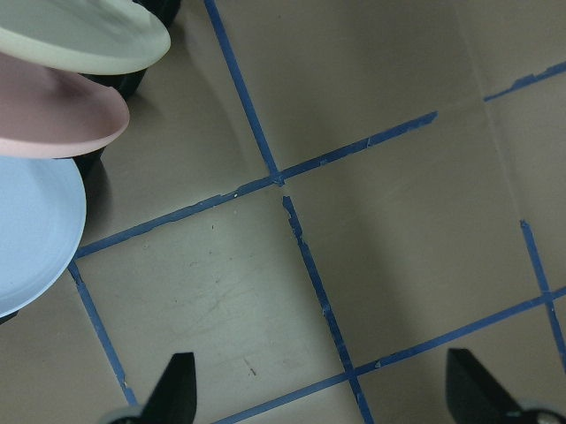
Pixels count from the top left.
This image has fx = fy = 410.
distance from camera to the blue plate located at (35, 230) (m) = 0.423
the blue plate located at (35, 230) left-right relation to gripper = left
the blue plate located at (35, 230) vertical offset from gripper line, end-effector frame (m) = up 0.012
